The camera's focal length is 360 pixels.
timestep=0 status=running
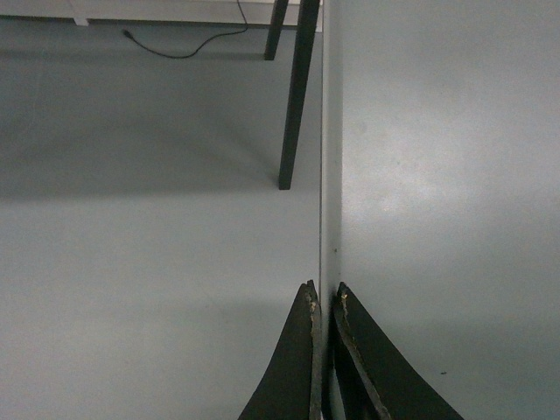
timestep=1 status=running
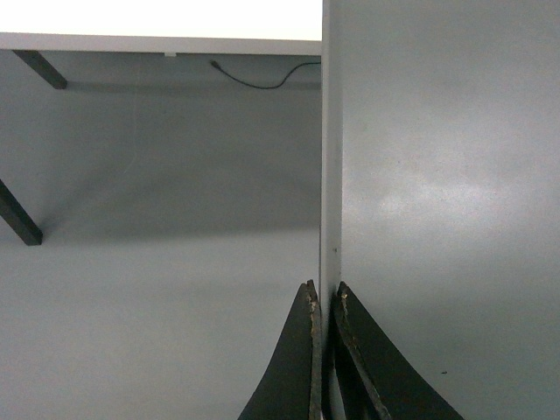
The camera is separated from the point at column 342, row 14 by 126mm.
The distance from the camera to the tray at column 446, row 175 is 116mm.
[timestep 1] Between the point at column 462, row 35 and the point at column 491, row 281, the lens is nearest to the point at column 491, row 281.
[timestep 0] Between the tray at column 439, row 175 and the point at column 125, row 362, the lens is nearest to the tray at column 439, row 175.
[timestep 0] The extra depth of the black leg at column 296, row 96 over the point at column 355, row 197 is 727mm.
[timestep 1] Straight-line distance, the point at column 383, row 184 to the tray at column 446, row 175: 22mm.
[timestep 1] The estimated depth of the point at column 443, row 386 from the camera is 98mm.
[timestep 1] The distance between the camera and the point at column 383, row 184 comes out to 113mm.
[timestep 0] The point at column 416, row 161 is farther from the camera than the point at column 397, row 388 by 51mm.
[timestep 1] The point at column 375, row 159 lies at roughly 115mm from the camera.
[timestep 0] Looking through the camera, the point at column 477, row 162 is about 116mm away.
